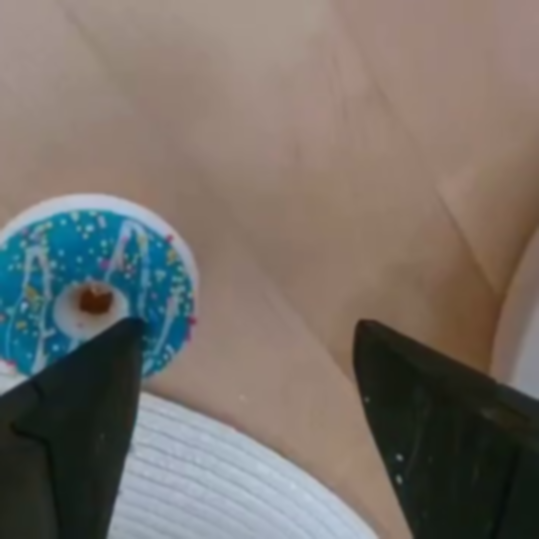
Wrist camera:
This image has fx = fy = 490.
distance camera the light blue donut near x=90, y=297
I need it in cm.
Relative to the camera, the light blue donut near x=90, y=297 sits at a depth of 11.5 centimeters.

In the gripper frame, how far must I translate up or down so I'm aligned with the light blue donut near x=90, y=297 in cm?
Measured in the wrist cam image, the light blue donut near x=90, y=297's vertical distance from the end effector's aim line is 0.9 centimeters up.

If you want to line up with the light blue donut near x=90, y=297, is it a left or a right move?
To reach the light blue donut near x=90, y=297, the hand has to go left.

